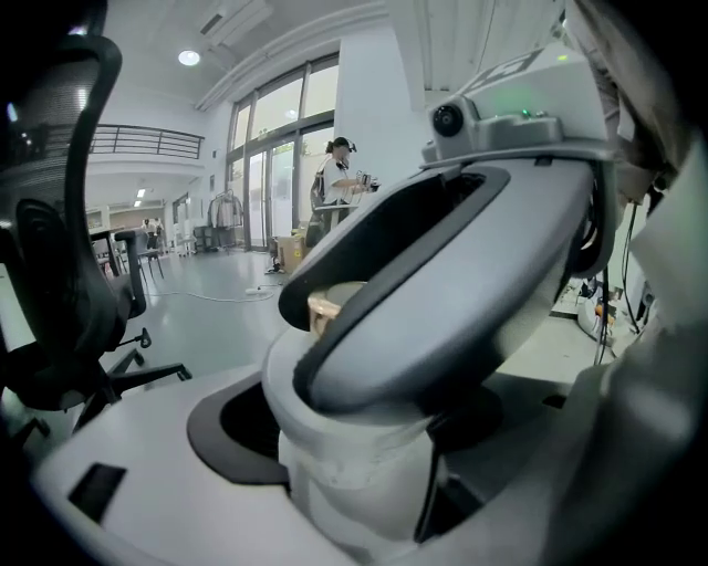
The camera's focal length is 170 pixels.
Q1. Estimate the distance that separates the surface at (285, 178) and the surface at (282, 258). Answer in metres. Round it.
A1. 1.9

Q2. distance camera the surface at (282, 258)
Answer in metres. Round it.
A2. 2.1

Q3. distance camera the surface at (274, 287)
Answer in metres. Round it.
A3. 1.6

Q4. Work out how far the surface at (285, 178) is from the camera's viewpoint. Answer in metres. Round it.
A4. 2.9

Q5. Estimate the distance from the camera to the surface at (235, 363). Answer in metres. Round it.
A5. 0.6

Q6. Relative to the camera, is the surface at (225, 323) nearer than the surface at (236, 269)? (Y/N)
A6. Y

